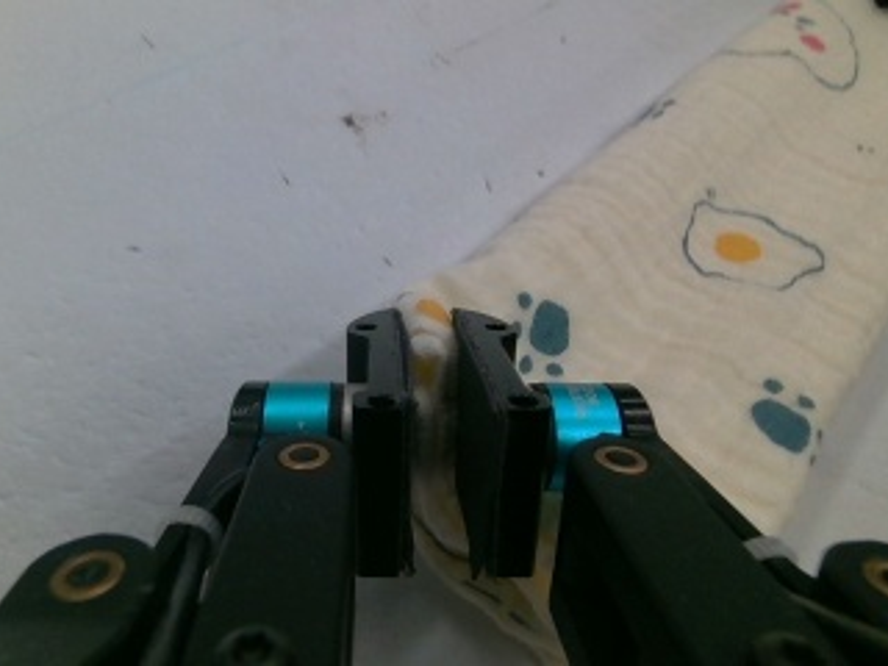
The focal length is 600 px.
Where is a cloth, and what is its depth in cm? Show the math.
Pixel: (697, 276)
Edge pixels: (594, 158), (818, 448)
Span in the image = √((818 − 594)² + (448 − 158)²) = 366 px
Actual span ≈ 8.0 cm
Depth = focal length × actual span ÷ span in the image = 600 × 8.0 ÷ 366 = 13.1 cm
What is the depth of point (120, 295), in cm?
12.1
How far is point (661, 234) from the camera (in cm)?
13.3
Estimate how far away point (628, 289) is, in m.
0.121
